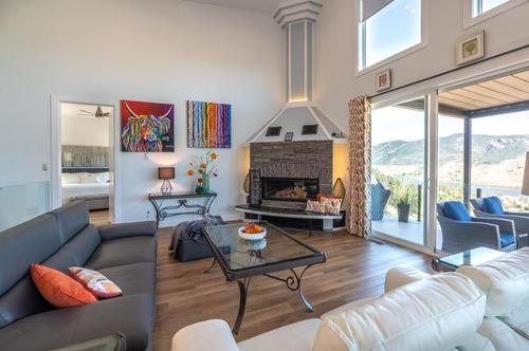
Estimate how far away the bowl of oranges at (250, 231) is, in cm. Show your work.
Opposite edges: (237, 231), (266, 231)
True size ≈ 28.7 cm
Size in pixels = 266 - 237 = 29 px
Focal length ≈ 250 px
Depth = focal length * true size / size in pixels = 250 * 28.7 / 29 = 247.4 cm
